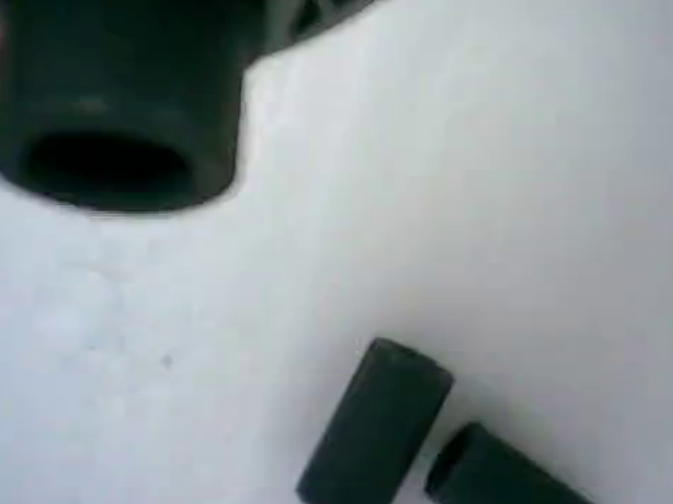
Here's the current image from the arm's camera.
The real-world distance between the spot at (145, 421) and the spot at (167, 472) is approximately 2.3 cm.
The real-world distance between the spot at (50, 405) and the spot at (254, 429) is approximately 8.4 cm.
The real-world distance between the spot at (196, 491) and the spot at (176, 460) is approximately 1.5 cm.
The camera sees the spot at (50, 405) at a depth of 27.5 cm.
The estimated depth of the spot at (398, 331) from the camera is 28.5 cm.
